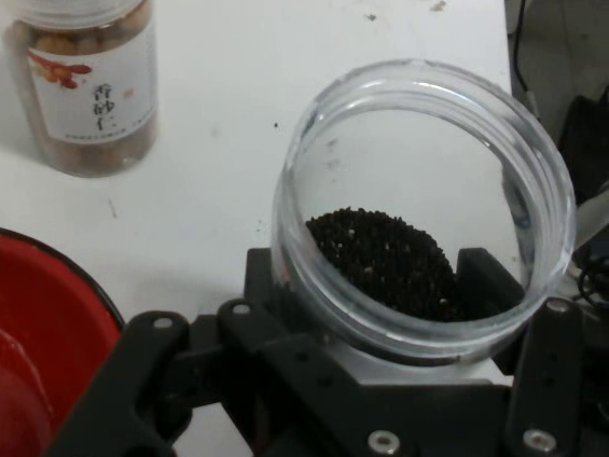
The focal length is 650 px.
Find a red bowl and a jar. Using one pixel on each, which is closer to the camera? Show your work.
Red bowl: pixel (18, 327), depth ≈ 25.9 cm
Jar: pixel (73, 11), depth ≈ 23.2 cm
Compare the depths: 23.2 < 25.9
Closer to the camera: jar
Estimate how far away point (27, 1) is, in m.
0.228
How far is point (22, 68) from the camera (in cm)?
26.6
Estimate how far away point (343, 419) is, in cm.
9.8
